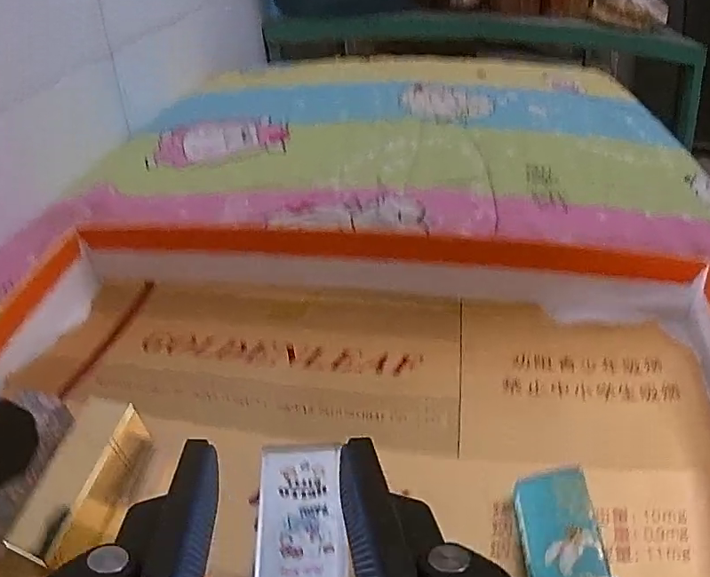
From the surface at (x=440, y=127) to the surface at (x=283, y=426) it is 12.2 in.
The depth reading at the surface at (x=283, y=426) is 7.0 in.
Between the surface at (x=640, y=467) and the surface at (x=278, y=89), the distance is 19.4 in.
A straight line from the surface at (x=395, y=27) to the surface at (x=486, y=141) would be 22.6 in long.
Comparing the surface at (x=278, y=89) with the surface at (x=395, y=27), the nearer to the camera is the surface at (x=278, y=89).
